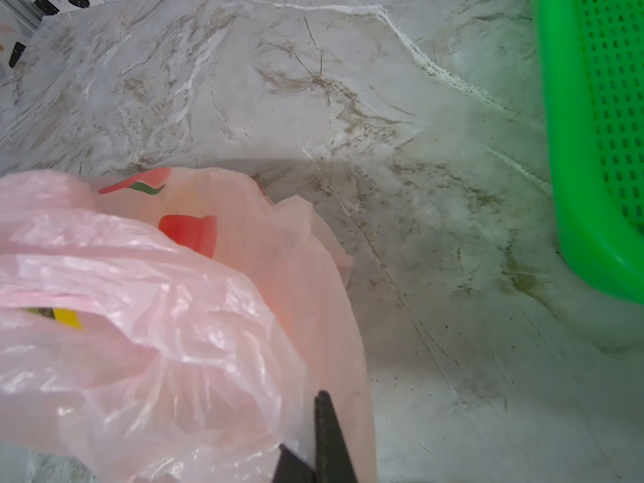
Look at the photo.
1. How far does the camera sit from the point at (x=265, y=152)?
0.293 metres
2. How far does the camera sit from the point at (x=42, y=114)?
0.448 metres
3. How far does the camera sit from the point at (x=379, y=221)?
0.235 metres
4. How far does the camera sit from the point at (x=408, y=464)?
0.180 metres
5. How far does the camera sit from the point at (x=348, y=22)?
0.321 metres
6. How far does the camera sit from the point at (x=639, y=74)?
0.209 metres
